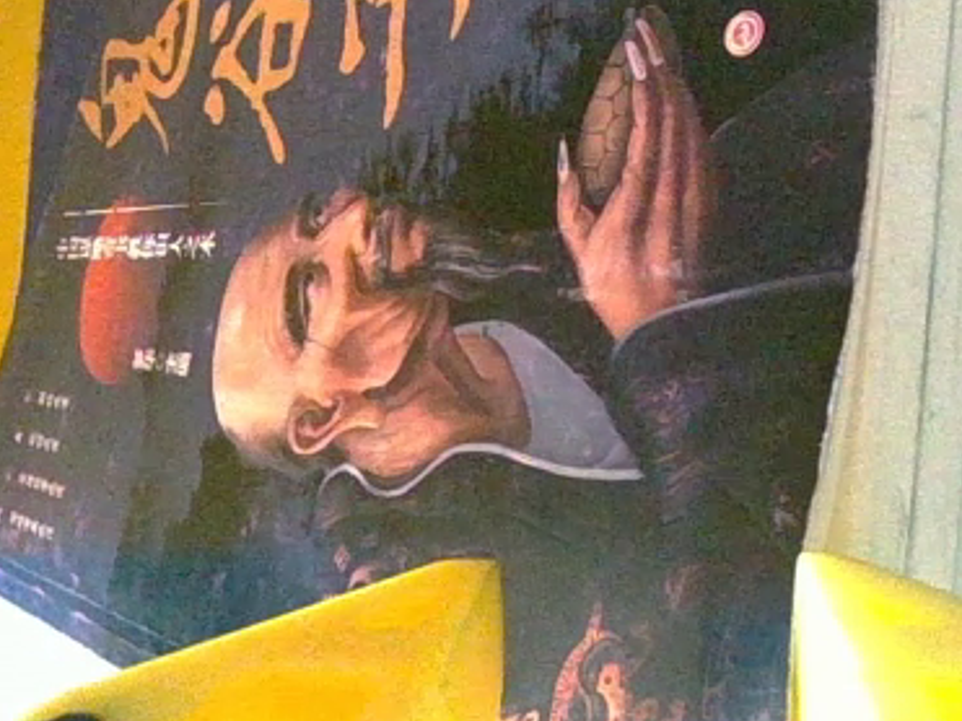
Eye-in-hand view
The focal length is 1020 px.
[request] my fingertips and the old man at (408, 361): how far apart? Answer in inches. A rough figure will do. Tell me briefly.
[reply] About 2 in from the old man at (408, 361).
